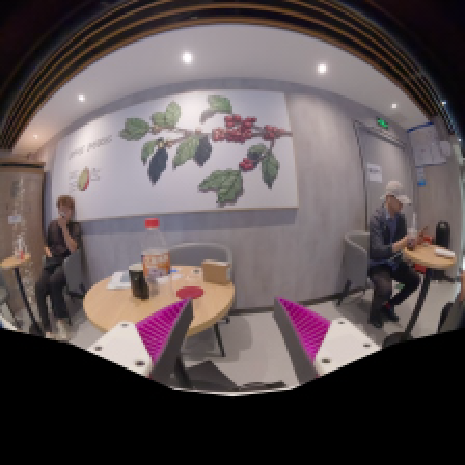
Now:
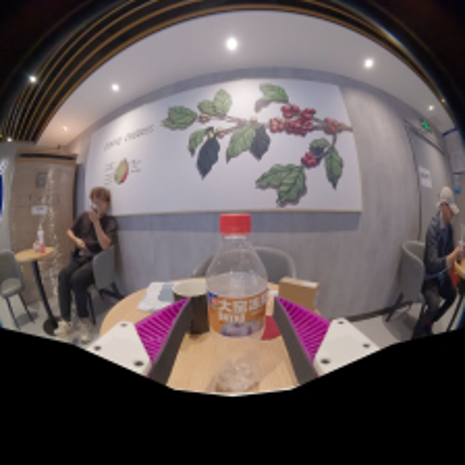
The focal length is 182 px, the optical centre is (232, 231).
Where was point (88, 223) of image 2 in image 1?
[57, 229]
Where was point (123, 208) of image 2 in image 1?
[85, 214]
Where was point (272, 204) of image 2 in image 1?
[213, 205]
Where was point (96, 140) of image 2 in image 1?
[62, 148]
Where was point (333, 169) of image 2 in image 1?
[268, 171]
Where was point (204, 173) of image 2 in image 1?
[154, 180]
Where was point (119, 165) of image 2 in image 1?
[81, 173]
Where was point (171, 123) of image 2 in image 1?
[127, 134]
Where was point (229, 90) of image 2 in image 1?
[180, 102]
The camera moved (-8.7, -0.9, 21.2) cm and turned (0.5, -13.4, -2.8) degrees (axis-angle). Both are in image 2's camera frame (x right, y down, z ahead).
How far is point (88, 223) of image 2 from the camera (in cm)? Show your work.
In image 1: (57, 229)
Lens distortion: too large to triangulate
Estimated depth ≈ 145.3 cm
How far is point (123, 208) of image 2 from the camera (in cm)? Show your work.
In image 1: (85, 214)
Lens distortion: too large to triangulate
Estimated depth ≈ 160.7 cm
